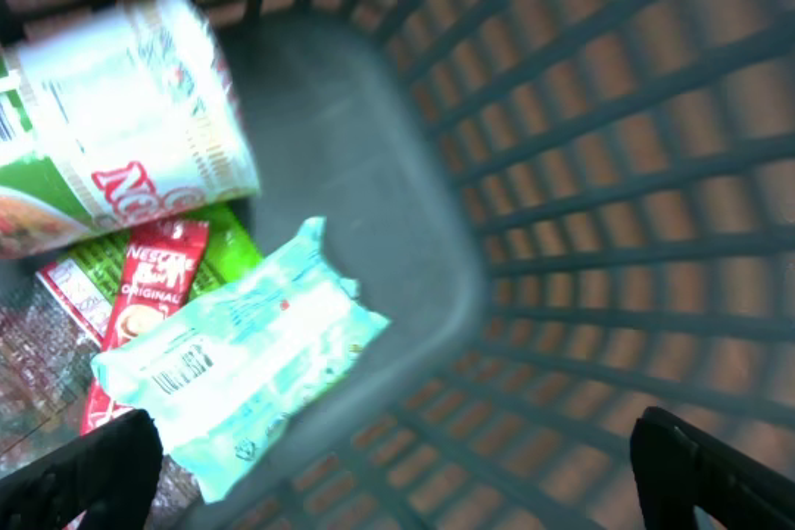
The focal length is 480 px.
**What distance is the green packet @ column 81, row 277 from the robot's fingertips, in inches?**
7.6 in.

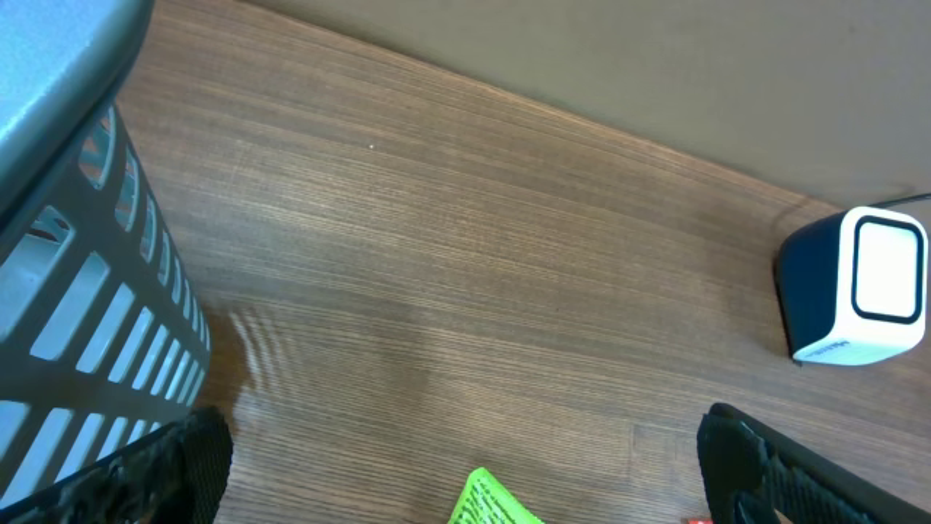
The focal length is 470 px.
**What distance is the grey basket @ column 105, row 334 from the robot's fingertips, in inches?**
5.1 in.

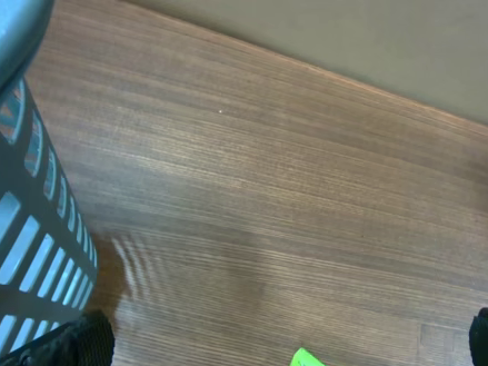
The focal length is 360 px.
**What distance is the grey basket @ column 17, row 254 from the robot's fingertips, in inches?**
5.1 in.

